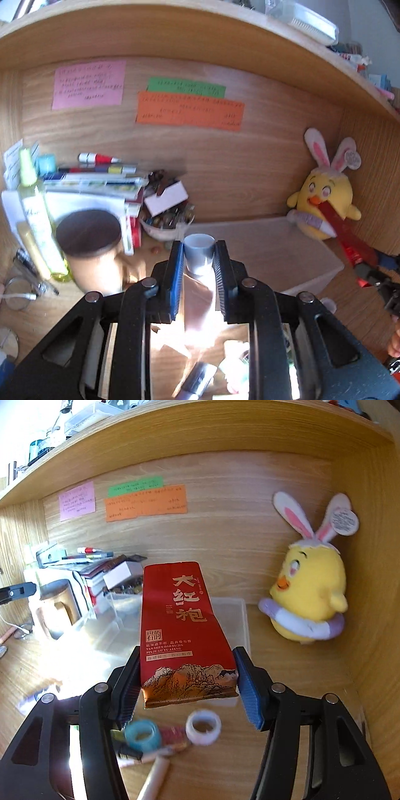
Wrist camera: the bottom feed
Question: What's the actual width across the red tea packet at (183, 634), in mm? A rough figure will do.
Answer: ~52 millimetres

Question: how far is the bench at (299, 676) from the red tea packet at (183, 634) in real life
(in mm) A rough figure will do.
Answer: ~228 millimetres

Question: Is the bench at (299, 676) nearer to the camera than the red tea packet at (183, 634), or the other way round?
Answer: The red tea packet

